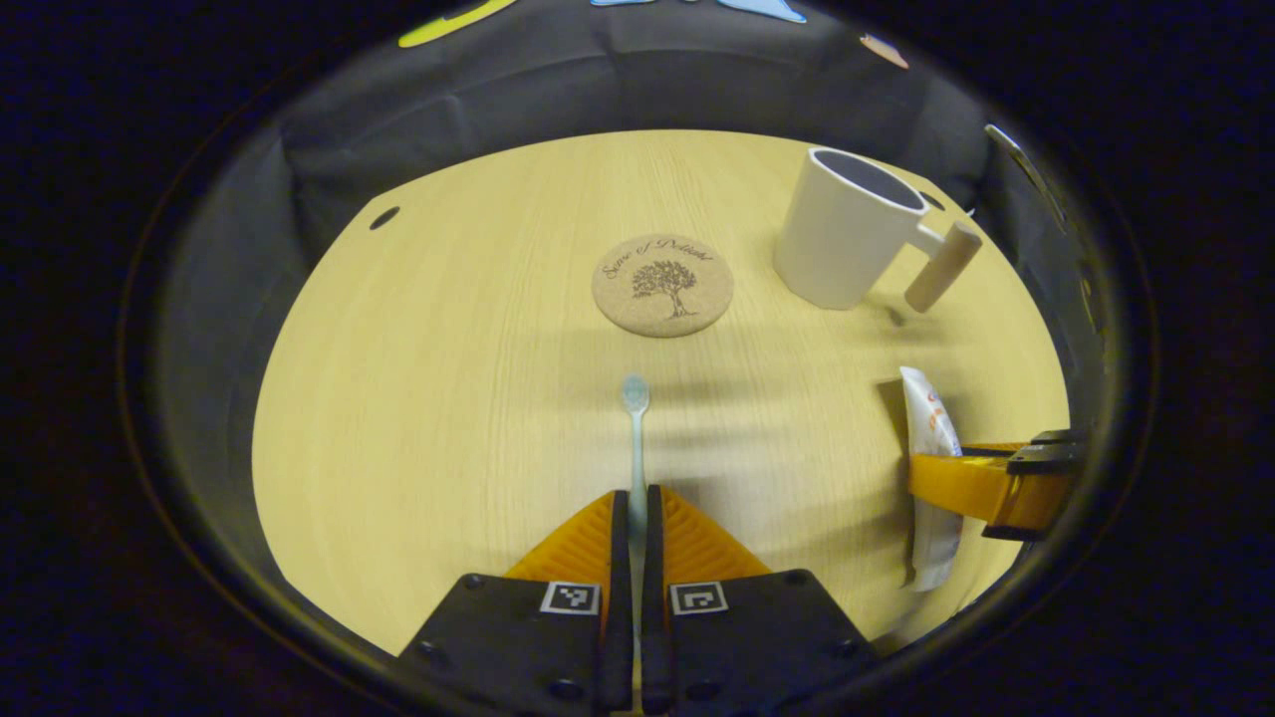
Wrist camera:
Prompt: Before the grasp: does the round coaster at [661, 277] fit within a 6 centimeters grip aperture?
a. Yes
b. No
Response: b

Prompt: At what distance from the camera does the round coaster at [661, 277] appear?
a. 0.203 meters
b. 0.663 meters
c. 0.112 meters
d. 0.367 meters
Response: a

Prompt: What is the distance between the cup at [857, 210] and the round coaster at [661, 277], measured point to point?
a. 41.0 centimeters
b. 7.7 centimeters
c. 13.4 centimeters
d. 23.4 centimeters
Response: c

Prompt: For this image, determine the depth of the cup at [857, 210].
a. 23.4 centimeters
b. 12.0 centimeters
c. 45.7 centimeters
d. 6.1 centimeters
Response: b

